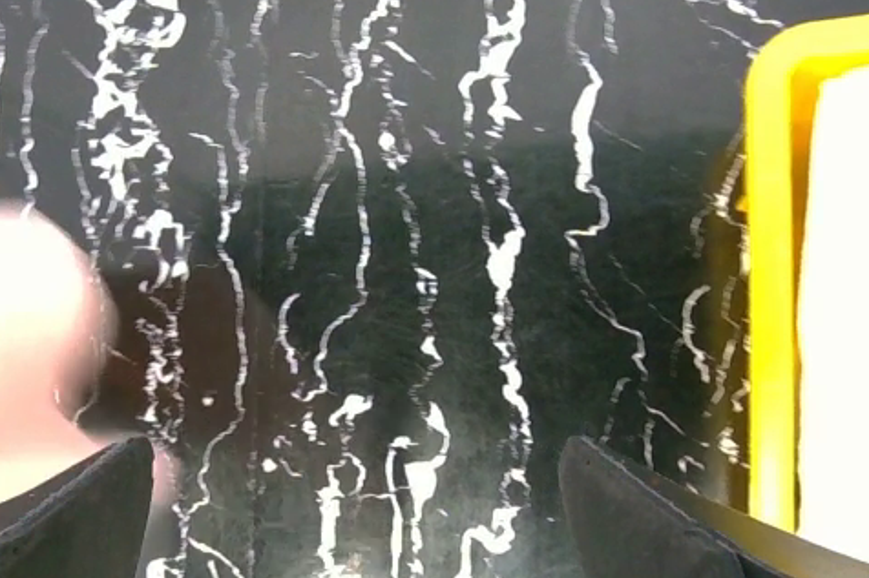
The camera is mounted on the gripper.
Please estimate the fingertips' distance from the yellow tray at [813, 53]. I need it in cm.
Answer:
21.5
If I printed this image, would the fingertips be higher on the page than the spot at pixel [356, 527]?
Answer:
yes
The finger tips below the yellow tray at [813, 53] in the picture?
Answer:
yes
